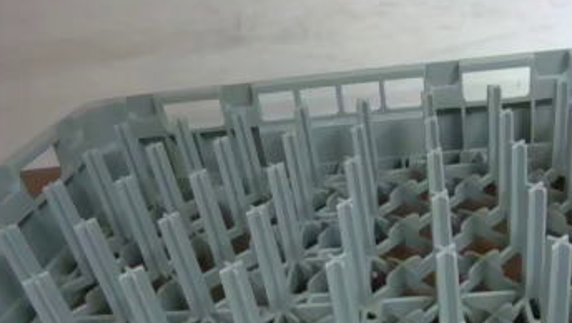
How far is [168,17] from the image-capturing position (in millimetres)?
617

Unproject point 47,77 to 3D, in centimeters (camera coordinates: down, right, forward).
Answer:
(-9.3, -26.4, 67.0)

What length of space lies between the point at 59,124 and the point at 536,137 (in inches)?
16.79

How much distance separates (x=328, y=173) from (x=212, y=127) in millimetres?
121

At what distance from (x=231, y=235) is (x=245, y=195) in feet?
0.19

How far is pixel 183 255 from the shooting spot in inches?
13.92

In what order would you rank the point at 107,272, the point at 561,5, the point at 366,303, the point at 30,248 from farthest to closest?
the point at 561,5 → the point at 30,248 → the point at 107,272 → the point at 366,303

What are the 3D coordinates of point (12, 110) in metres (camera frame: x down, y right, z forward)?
(-0.057, -0.313, 0.696)

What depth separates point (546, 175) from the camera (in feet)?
1.42

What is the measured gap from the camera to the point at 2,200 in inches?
17.28

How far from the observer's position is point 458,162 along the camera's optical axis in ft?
1.61

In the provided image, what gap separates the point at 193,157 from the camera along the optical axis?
0.55 metres

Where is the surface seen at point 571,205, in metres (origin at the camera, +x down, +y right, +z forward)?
(0.033, 0.220, 0.387)

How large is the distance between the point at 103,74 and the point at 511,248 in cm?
49.3

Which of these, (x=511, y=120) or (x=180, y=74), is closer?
(x=511, y=120)

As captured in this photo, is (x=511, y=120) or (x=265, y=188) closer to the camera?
(x=511, y=120)

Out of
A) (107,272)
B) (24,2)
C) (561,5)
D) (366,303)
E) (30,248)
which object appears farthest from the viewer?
(24,2)

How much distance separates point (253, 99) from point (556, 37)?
1.076 feet

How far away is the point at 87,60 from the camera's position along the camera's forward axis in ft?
2.14

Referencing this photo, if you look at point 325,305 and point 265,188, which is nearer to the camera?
point 325,305

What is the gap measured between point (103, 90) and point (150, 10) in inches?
4.42

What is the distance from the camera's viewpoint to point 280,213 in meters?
0.39

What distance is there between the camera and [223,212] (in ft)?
1.63
